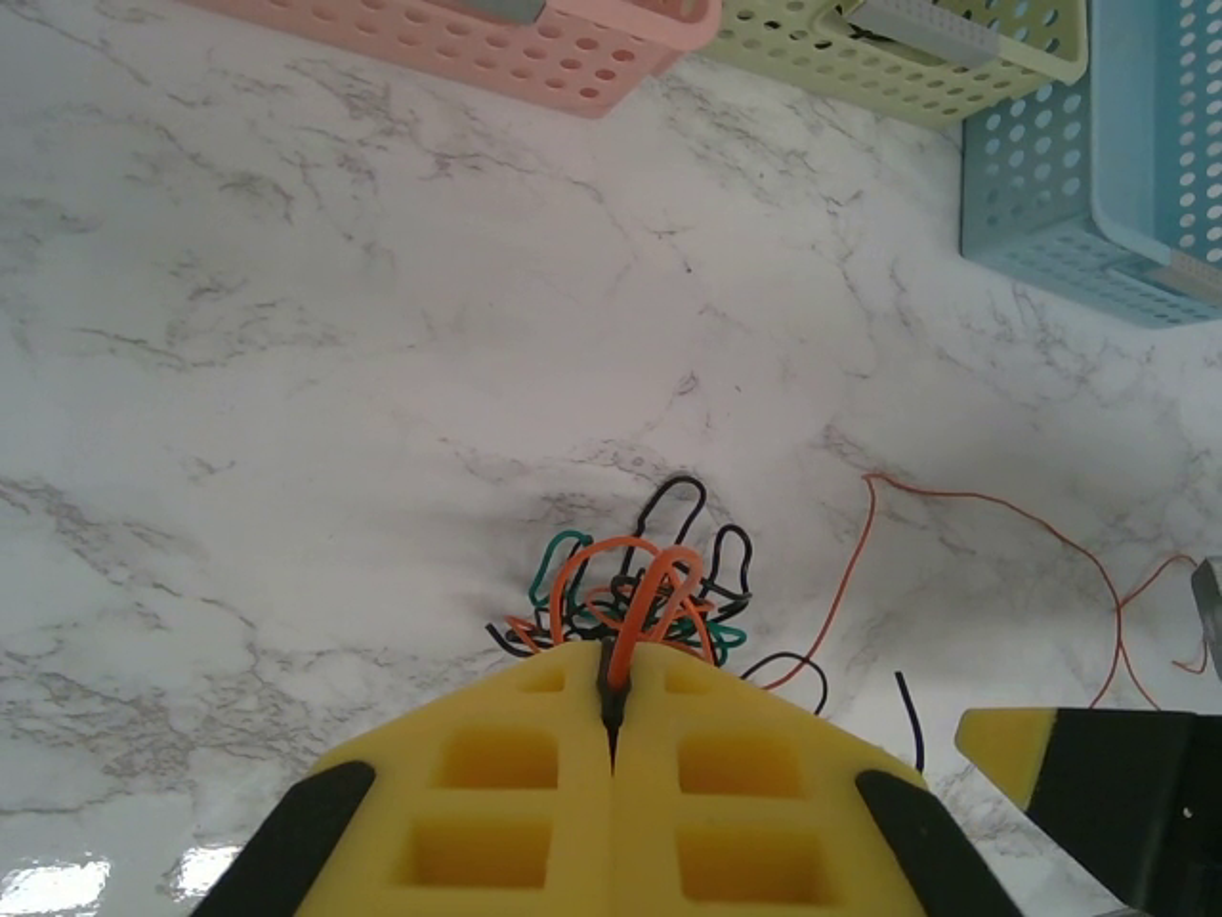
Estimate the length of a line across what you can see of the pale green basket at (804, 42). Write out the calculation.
True size ~ 16.9 cm
Edge pixels: (730, 63), (1085, 63)
Size in the image = 1085 - 730 = 355 px
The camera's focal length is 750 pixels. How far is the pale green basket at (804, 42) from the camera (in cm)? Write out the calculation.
Distance = focal length * true size / size in the image = 750 * 16.9 / 355 = 35.7 cm
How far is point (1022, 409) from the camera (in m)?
0.442
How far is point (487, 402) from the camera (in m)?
0.299
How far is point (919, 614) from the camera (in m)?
0.392
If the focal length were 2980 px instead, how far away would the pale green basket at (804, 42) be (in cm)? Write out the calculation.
Distance = focal length * true size / size in the image = 2980 * 16.9 / 355 = 141.9 cm
